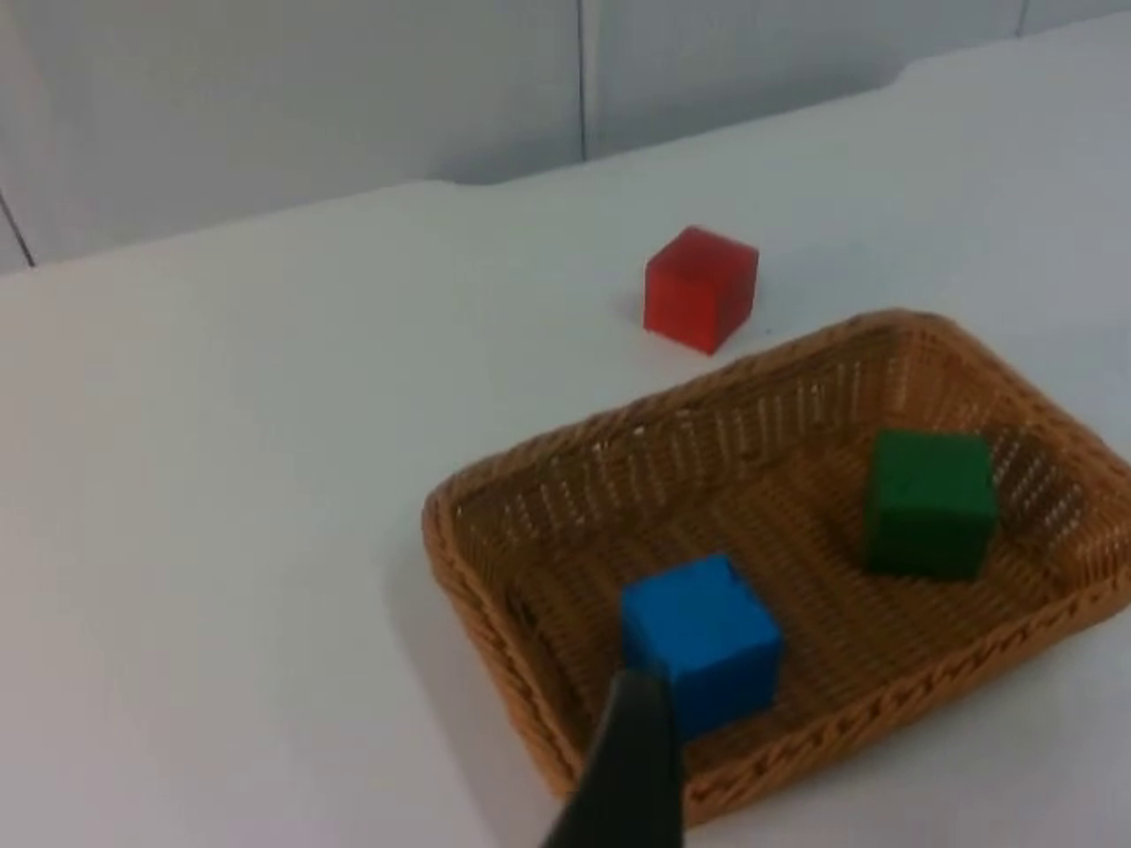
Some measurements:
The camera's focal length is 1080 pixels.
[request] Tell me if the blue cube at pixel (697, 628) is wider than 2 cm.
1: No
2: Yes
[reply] 2
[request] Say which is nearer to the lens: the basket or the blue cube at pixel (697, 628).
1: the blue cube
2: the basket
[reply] 1
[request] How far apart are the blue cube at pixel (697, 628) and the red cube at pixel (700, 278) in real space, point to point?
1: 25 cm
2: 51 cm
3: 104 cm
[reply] 1
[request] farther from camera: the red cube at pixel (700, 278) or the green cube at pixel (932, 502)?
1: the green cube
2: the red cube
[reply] 2
